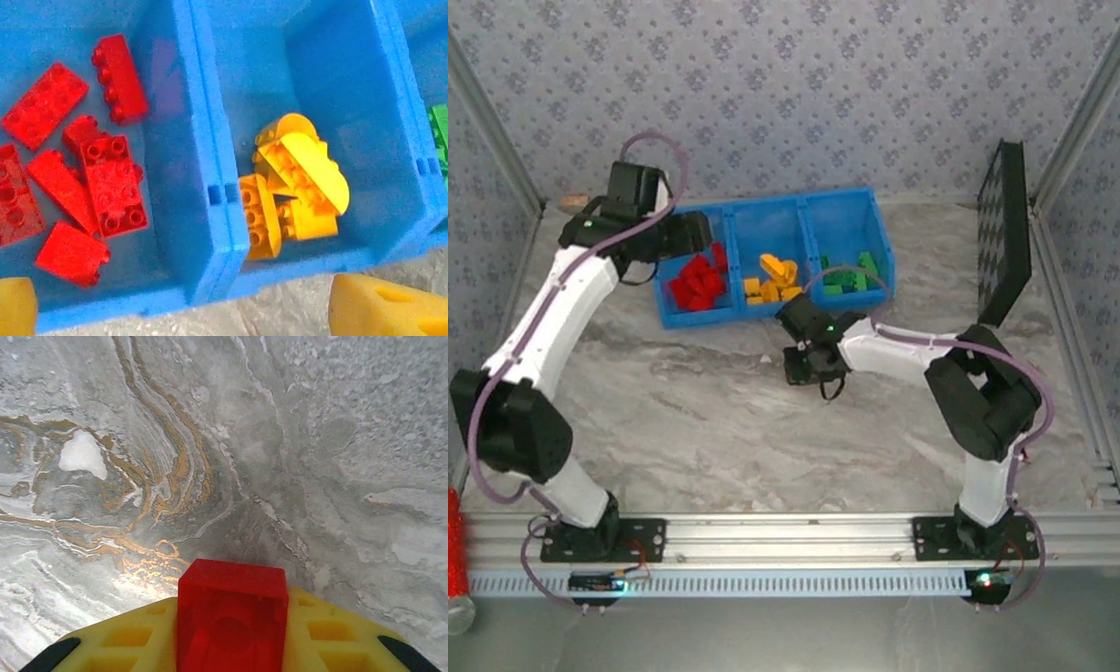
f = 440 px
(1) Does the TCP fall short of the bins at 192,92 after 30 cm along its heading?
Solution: nope
